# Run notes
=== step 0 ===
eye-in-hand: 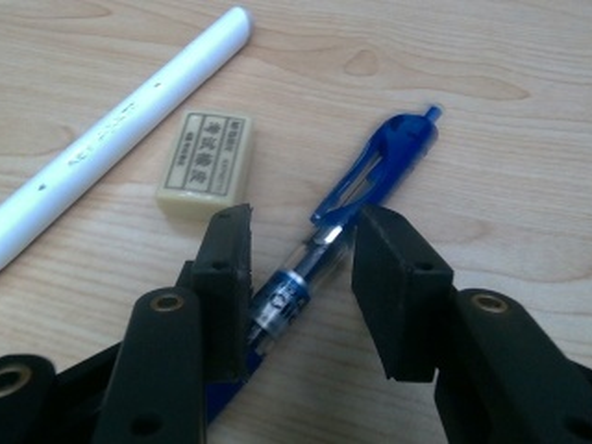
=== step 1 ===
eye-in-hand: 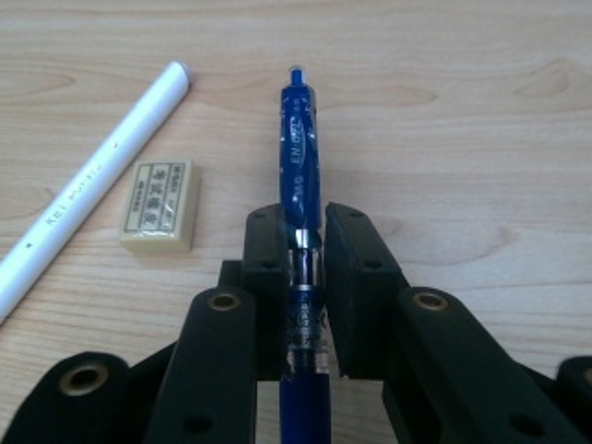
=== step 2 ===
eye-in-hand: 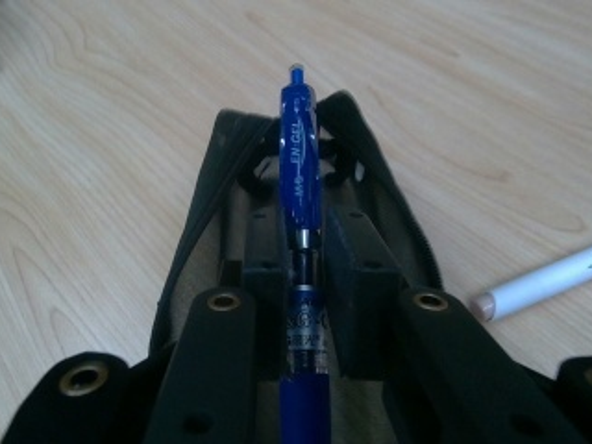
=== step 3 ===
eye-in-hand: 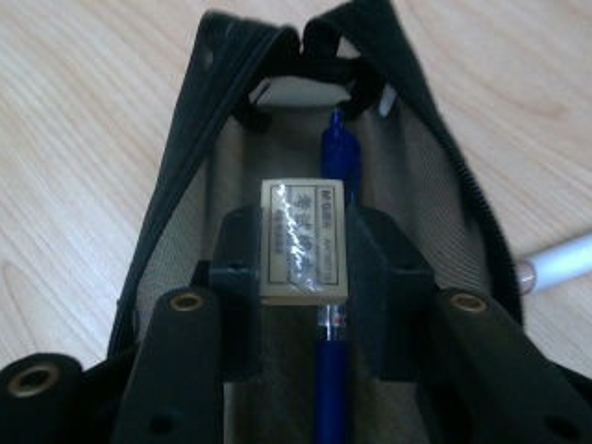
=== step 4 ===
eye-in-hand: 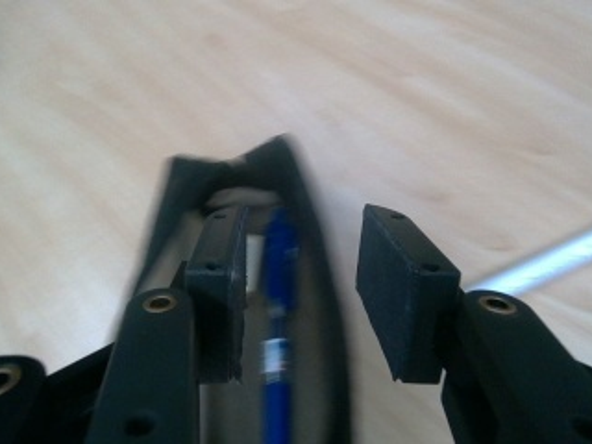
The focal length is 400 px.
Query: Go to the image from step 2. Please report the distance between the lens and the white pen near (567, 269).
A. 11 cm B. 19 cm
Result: B
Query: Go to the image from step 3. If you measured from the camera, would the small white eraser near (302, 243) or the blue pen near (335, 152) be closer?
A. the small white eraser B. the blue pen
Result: A
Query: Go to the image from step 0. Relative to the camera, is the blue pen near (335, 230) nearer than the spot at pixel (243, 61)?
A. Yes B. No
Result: A
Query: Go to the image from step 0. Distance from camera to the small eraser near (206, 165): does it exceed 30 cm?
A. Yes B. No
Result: B
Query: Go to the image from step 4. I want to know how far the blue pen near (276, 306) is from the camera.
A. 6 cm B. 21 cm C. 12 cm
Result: B
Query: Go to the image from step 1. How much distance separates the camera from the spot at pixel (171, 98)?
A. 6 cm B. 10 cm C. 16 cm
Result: C
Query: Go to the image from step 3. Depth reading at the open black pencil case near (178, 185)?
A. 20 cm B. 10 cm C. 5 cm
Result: B
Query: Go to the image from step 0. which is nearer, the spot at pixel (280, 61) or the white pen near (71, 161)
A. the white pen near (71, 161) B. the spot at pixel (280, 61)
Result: A
